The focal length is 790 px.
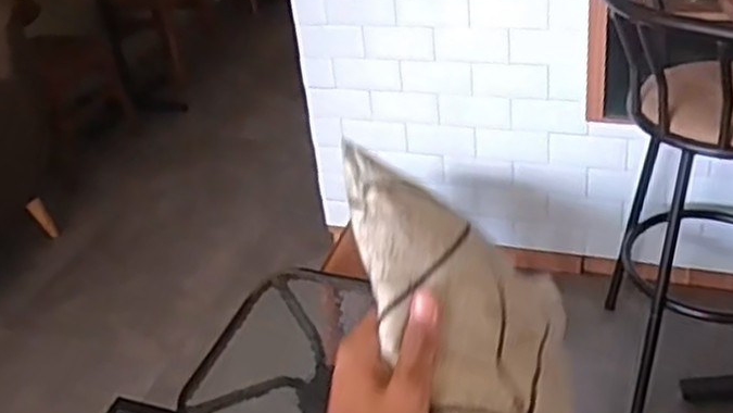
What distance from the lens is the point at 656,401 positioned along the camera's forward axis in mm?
1948

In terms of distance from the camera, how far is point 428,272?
0.51 metres

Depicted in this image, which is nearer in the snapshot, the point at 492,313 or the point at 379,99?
the point at 492,313

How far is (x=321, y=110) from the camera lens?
225.1cm

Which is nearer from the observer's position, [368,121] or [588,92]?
[588,92]

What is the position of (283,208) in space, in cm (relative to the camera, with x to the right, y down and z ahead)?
(-27.6, -0.3, 261.8)

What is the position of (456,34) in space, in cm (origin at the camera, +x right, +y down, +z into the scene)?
(23.1, -45.0, 201.1)

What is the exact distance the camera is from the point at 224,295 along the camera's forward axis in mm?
2461

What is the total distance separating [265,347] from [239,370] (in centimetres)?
7.2

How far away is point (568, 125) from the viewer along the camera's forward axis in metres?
2.06

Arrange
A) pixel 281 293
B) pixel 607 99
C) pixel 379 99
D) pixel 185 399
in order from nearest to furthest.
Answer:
pixel 185 399 < pixel 281 293 < pixel 607 99 < pixel 379 99

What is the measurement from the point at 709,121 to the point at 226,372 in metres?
1.02

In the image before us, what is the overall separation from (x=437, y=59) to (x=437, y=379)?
1.66 meters

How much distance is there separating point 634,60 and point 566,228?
2.354ft

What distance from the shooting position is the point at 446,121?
7.069ft

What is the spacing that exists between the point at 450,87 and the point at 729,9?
82.1 centimetres

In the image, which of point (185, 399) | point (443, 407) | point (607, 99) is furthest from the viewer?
point (607, 99)

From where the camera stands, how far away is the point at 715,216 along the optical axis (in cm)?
201.0

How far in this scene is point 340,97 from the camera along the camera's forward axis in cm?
221.5

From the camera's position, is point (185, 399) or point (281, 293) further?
point (281, 293)

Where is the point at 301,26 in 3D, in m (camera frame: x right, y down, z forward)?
(-0.178, -0.491, 2.093)

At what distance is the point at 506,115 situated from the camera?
2.08 m

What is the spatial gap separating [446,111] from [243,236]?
2.657 feet
